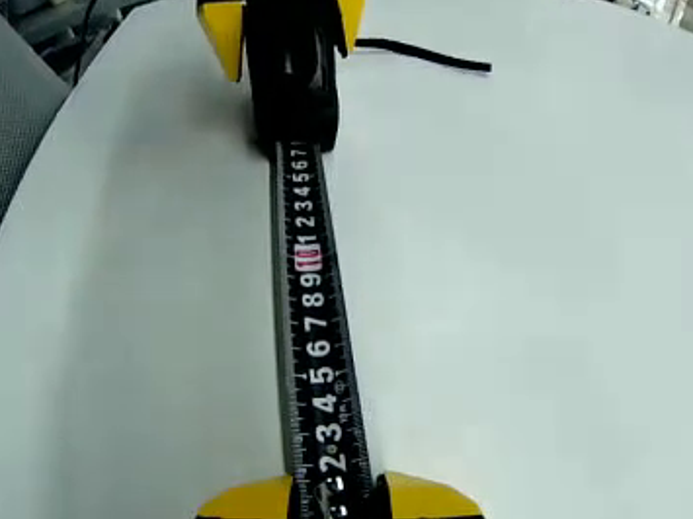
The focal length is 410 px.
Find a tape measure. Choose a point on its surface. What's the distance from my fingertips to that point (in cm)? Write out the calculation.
Where the fingertips would meet: pixel (357, 471), depth ≈ 12.5 cm
Tape measure: pixel (326, 449), depth ≈ 11.9 cm
Forward = object depth − fingertip depth = 11.9 − 12.5 = -0.6 cm
Right of the fingertips ≈ -1.0 cm
Down from the fingertips ≈ -1.1 cm
Straight-line distance = √(forward² + right² + down²) = √((-0.6)² + (-1.0)² + (-1.1)²) = 1.6 cm
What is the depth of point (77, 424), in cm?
13.3
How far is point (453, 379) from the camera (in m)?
0.148
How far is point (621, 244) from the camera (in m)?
0.186
